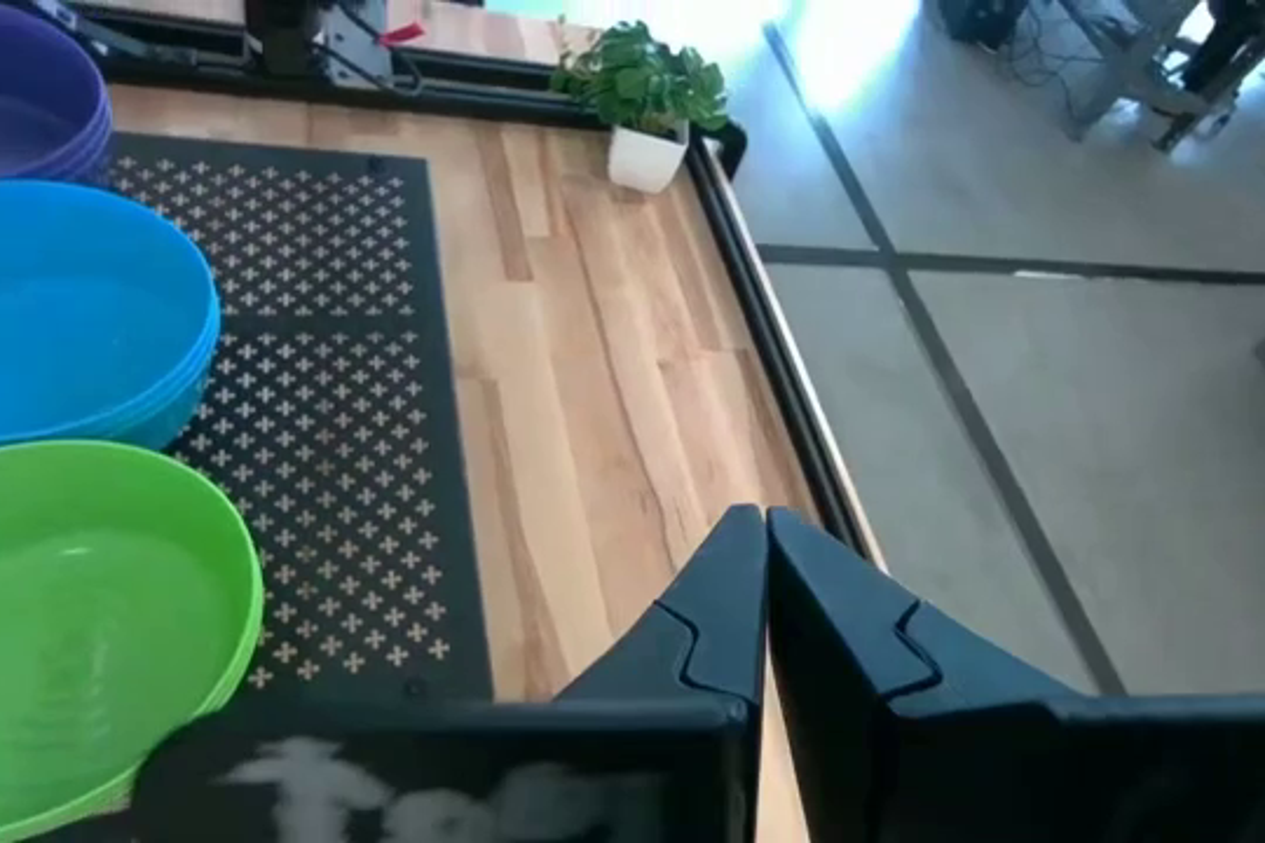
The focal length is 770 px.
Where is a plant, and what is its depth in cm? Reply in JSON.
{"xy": [647, 85], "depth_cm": 62.8}
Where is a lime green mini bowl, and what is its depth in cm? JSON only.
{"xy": [111, 560], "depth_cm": 26.7}
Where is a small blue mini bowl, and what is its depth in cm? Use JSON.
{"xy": [90, 293], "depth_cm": 32.4}
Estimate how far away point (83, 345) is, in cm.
31.7
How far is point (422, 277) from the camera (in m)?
0.406
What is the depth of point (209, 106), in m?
0.617
